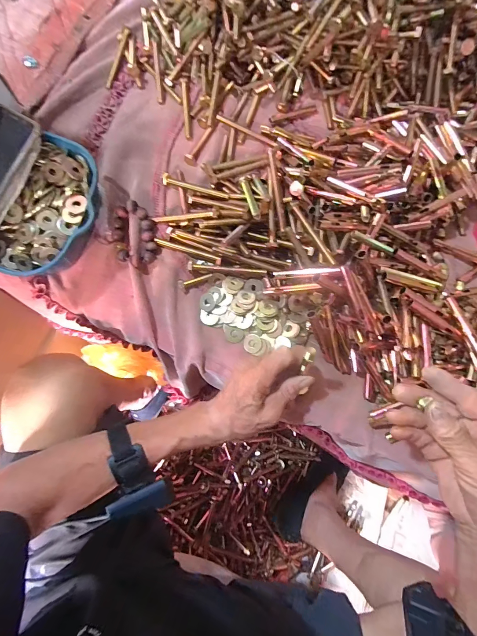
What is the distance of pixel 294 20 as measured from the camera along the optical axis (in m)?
0.457

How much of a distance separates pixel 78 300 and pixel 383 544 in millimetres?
879

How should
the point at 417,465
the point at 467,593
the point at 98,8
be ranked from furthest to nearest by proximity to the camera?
the point at 98,8 → the point at 417,465 → the point at 467,593

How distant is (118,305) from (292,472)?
1.976ft

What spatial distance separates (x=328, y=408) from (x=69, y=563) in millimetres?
371

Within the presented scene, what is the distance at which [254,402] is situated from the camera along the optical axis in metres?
0.356

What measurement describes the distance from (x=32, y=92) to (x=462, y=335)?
71.9 cm

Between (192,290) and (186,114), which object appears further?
(186,114)

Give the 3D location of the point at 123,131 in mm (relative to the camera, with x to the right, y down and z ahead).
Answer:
(-178, -289, 498)

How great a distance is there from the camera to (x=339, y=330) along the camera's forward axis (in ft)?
1.329

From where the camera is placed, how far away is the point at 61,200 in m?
0.403

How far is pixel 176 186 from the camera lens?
18.86 inches

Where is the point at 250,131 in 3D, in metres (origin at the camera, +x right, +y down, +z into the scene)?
(0.019, -0.291, 0.501)

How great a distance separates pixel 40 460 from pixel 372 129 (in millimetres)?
595

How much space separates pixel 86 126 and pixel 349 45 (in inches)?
16.14

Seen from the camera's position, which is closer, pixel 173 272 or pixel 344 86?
pixel 173 272

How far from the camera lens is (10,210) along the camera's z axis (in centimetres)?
39.5

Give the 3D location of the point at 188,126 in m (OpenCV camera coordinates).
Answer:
(-0.078, -0.297, 0.500)

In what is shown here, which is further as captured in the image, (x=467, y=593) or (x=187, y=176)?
(x=187, y=176)

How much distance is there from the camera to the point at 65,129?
48.8cm

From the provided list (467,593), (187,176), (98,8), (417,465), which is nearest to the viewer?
(467,593)

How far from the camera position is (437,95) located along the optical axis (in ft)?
1.548

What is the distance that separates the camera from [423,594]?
303 millimetres
